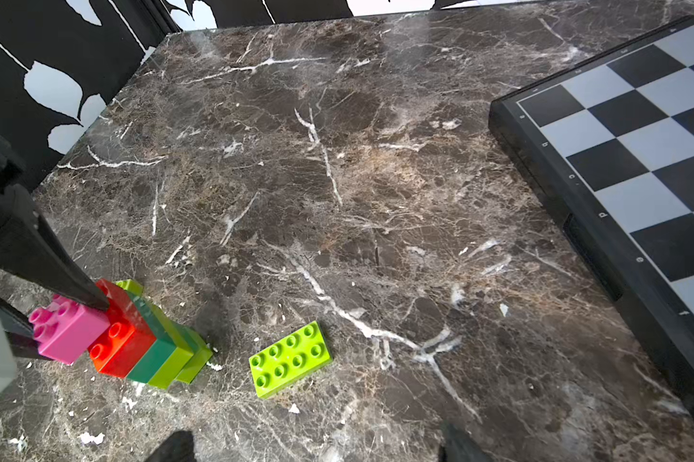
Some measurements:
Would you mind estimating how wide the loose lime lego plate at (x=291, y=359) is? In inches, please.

It measures about 1.3 in.

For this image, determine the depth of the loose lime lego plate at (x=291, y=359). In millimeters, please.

About 251 mm from the camera.

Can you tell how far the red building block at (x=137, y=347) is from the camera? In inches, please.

The red building block at (x=137, y=347) sits about 8.3 in away.

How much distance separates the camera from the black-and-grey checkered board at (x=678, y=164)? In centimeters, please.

It's roughly 19.6 cm from the lens.

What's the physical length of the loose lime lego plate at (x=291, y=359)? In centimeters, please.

About 6.3 cm.

